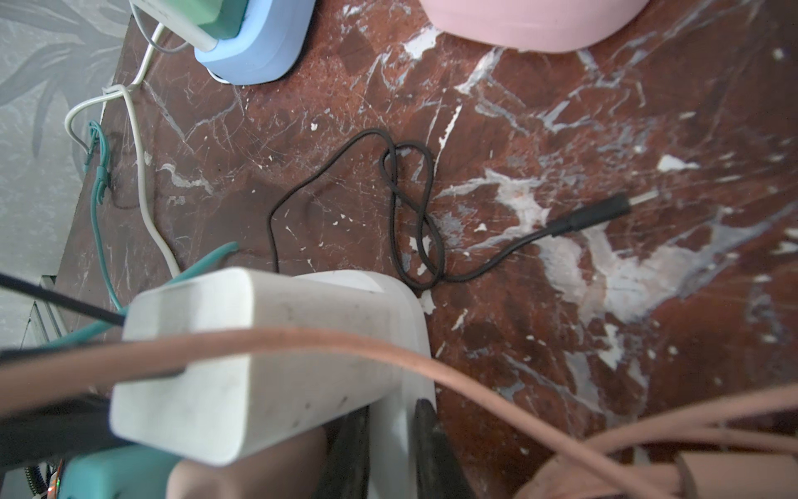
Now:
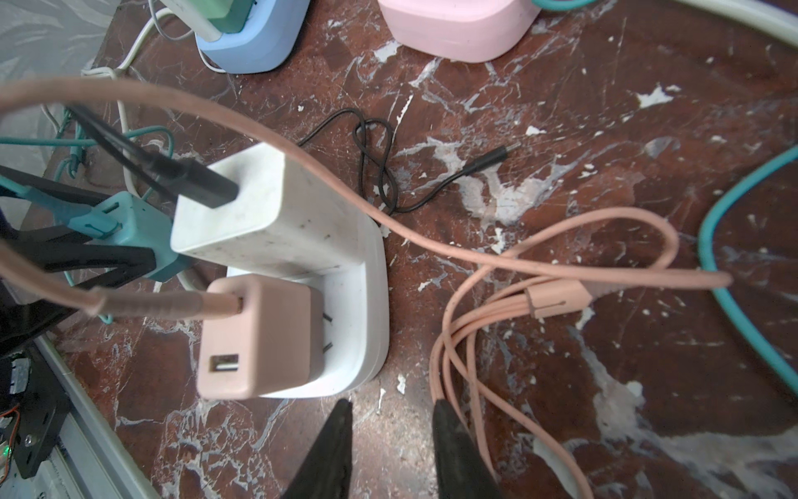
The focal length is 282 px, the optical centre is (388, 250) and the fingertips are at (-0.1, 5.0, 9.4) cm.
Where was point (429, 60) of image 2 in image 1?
[485, 52]
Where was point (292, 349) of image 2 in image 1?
out of view
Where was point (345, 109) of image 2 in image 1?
[368, 129]
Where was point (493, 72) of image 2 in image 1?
[592, 66]
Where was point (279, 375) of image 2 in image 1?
out of view
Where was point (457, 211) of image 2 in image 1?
[538, 288]
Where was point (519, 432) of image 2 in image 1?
out of view
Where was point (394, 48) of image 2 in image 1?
[432, 37]
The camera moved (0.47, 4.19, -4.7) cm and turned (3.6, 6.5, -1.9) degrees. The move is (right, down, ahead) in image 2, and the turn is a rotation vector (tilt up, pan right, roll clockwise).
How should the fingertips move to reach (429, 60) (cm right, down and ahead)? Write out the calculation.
In image 1: (485, 52)
Lens distortion: small, but non-square pixels can throw off triangulation
Depth ≈ 18.4 cm
Right of the camera ≈ 2.7 cm
Down from the camera ≈ -11.6 cm
Offset = (right, down, depth) − fingertips = (2.7, -11.6, 18.4) − (-0.1, 5.0, 9.4) = (2.8, -16.6, 9.0) cm
Between the fingers? no
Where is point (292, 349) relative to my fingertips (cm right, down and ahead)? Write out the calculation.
In image 1: out of view, so can't triangulate
Depth ≈ 11.3 cm
Right of the camera ≈ -3.8 cm
Down from the camera ≈ 3.7 cm
Offset = (right, down, depth) − fingertips = (-3.8, 3.7, 11.3) − (-0.1, 5.0, 9.4) = (-3.7, -1.3, 1.9) cm
Between the fingers? no
